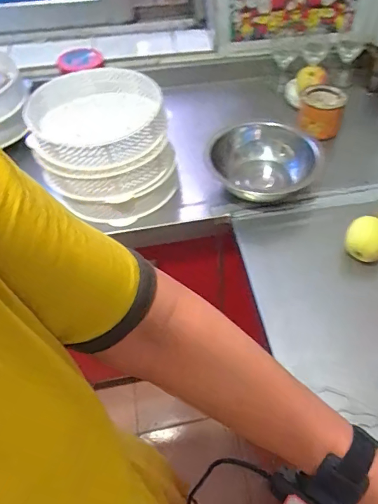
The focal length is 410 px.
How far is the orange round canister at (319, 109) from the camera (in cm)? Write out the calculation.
Opposite edges: (322, 84), (322, 141)
Physical size ≈ 12.1 cm
Apparent size = 141 - 84 = 57 px
Distance = focal length × physical size / apparent size = 410 × 12.1 / 57 = 87.0 cm
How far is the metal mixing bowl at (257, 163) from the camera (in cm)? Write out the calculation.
Opposite edges: (207, 159), (321, 159)
Physical size ≈ 22.1 cm
Apparent size = 321 - 207 = 114 px
Distance = focal length × physical size / apparent size = 410 × 22.1 / 114 = 79.5 cm
